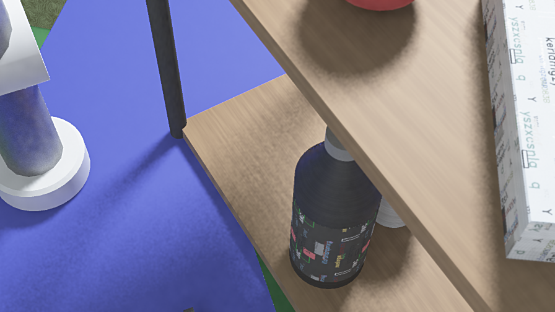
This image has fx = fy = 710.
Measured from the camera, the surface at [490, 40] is 0.388 m away.
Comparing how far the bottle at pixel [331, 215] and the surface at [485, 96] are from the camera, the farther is the bottle at pixel [331, 215].
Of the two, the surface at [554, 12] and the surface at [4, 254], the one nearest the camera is the surface at [554, 12].
